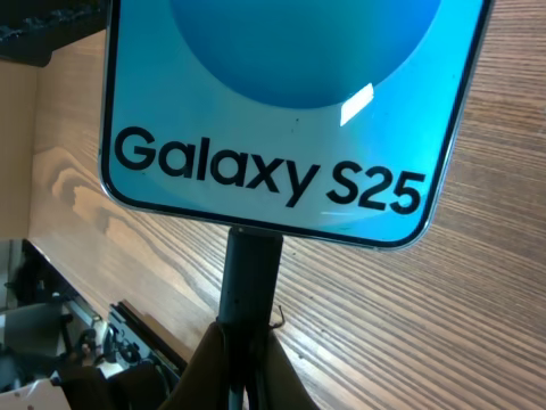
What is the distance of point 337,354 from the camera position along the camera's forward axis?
1.084 feet

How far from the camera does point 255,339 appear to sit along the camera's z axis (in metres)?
0.081

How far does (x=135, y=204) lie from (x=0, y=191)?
833 mm

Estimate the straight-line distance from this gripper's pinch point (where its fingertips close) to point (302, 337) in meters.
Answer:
0.275

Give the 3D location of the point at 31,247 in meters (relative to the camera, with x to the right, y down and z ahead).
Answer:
(-1.347, 0.239, 1.940)

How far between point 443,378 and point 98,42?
0.611 metres

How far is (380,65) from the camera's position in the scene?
0.230ft

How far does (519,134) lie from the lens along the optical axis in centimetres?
24.5

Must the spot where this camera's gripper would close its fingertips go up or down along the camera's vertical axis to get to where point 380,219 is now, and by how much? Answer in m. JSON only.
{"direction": "up", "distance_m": 0.032}

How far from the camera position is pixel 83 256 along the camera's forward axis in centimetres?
61.7

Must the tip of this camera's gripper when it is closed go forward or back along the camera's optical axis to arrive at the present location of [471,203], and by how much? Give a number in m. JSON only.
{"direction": "forward", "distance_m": 0.168}

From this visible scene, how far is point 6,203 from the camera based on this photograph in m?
0.730

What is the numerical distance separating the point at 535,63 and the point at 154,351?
1.550 feet

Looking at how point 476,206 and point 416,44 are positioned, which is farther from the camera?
point 476,206

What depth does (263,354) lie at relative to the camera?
0.073m

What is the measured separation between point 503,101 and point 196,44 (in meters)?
0.245

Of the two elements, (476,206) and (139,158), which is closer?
(139,158)

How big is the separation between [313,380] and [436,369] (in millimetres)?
114

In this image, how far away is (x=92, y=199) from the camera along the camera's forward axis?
0.586 m

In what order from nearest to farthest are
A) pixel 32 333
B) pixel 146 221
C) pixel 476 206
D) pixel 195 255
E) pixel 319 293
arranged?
pixel 476 206
pixel 319 293
pixel 195 255
pixel 146 221
pixel 32 333

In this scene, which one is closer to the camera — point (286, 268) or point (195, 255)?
point (286, 268)

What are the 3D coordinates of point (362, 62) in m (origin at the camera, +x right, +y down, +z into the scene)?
(0.016, -0.027, 0.070)

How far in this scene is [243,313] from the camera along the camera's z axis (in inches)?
3.49

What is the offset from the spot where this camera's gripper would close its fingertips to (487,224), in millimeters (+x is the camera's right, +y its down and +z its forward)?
(151, -21, 163)

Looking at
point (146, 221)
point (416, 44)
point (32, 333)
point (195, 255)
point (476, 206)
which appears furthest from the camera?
point (32, 333)

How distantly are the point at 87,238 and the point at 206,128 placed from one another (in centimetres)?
61.7

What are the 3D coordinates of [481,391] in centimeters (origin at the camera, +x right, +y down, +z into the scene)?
(14.3, 12.8, 26.5)
